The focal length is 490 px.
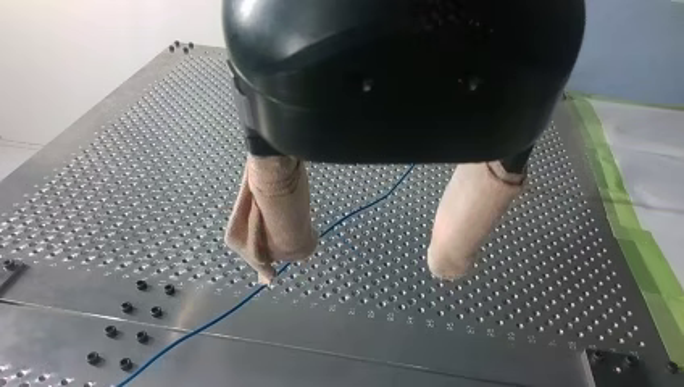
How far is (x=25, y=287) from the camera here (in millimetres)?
502

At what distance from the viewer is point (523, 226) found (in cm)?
63.5

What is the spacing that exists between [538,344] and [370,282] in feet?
0.589

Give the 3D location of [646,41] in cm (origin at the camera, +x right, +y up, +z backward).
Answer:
(62.2, 34.9, -102.3)

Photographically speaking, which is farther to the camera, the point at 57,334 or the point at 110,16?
the point at 110,16

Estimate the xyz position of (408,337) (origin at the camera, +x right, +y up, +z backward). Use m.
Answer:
(0.061, -0.128, -0.485)

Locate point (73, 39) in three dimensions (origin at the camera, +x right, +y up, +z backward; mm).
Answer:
(-838, 518, -1503)

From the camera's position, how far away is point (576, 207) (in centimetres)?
67.8

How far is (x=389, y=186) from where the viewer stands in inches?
26.87

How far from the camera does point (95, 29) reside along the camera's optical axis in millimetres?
1462

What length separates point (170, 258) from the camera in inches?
21.63

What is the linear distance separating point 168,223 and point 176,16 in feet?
3.282

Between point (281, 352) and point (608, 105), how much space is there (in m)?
0.823

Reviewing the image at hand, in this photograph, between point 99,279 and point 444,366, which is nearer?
point 444,366

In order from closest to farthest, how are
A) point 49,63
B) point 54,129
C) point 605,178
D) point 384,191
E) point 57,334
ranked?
1. point 57,334
2. point 384,191
3. point 605,178
4. point 49,63
5. point 54,129

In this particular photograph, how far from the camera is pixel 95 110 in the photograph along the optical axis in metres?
0.803

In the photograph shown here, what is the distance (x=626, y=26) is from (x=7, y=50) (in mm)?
1775

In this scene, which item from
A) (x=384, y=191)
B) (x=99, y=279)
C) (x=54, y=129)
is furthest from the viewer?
(x=54, y=129)

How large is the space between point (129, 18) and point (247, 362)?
129.9cm

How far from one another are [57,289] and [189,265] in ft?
0.426

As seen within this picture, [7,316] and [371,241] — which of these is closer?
[7,316]

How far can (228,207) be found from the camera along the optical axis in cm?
63.0

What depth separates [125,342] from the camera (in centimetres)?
45.8
